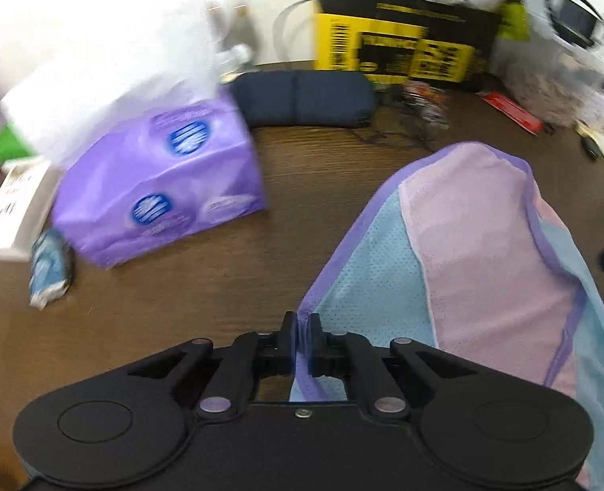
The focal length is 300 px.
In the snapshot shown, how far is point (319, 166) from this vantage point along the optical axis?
0.712 feet

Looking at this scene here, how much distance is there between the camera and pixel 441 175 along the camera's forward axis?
0.186m

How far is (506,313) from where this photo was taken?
0.473 feet

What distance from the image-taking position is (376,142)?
228 mm

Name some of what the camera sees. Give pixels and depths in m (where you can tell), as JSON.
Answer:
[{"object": "small blue packet", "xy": [50, 266], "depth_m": 0.173}, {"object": "table", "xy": [224, 271], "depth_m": 0.181}, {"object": "purple tissue pack", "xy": [164, 182], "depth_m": 0.145}, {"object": "garment", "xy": [475, 243], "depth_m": 0.164}, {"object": "white box", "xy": [12, 219]}]

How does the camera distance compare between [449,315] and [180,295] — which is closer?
[449,315]

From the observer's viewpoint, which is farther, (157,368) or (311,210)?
(311,210)

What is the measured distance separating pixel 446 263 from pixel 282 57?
0.937 ft

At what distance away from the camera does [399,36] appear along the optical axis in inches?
8.28

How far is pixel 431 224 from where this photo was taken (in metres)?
0.172

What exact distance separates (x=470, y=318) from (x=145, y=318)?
19.6cm

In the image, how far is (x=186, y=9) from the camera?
0.106 metres

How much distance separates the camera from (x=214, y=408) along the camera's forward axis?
0.057 m

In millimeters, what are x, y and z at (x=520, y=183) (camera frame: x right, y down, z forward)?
(162, -46, 176)

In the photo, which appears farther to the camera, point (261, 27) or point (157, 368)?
point (261, 27)

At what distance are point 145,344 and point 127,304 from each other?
3.2cm

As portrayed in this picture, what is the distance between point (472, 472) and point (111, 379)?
8.4 centimetres

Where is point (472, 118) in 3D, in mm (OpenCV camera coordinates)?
(169, -126, 244)
